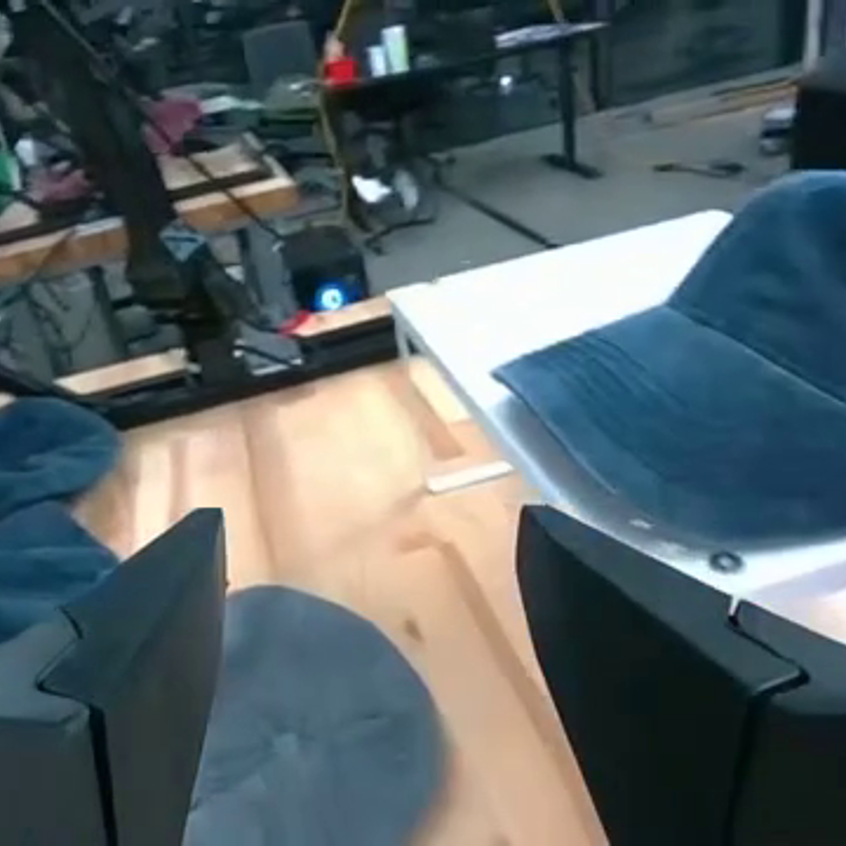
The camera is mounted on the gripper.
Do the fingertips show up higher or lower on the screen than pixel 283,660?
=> Higher.
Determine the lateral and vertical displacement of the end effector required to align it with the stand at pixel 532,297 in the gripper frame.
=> 4.5 inches right, 1.4 inches down.
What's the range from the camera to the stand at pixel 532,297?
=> 17.5 inches.
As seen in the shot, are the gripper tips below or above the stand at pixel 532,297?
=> Below.
